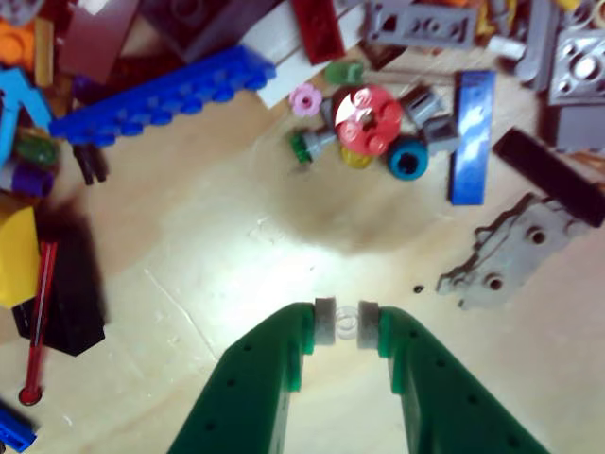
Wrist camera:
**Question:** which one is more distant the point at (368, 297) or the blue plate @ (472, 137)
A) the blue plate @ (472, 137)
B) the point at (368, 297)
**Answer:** B

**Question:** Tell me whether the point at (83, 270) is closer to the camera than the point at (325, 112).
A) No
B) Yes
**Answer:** A

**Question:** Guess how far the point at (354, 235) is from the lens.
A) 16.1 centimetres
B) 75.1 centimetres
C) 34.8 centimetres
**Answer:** A

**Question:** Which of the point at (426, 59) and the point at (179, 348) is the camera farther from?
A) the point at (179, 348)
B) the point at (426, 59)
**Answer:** A

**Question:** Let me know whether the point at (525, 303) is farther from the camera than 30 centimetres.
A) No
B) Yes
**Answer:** A

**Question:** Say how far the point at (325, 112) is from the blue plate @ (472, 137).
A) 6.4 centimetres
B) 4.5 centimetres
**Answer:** A

